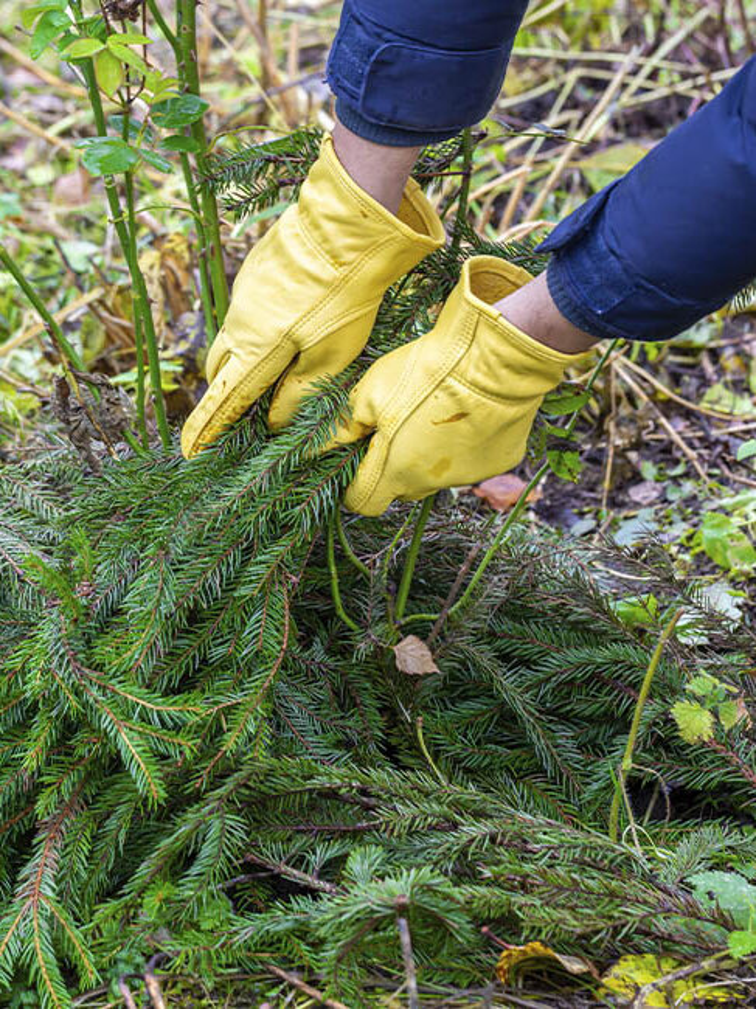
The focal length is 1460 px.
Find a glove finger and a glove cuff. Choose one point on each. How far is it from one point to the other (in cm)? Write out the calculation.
Glove finger: pixel (232, 395), depth: about 96.9 cm
Glove cuff: pixel (500, 337), depth: about 88.9 cm
Difference in the image plane: about 17.4 cm
Depth difference = 96.9 - 88.9 = 8.0 cm
Total distance = sqrt(difference in the image plane^2 + depth difference^2) = sqrt(17.4^2 + 8.0^2) = 19.2 cm
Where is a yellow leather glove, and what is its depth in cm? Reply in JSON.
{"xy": [309, 297], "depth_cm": 94.0}
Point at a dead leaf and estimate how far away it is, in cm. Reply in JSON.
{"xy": [536, 958], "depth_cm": 83.4}
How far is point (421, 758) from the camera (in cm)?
98.8
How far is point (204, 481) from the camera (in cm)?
97.4
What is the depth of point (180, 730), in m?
0.892
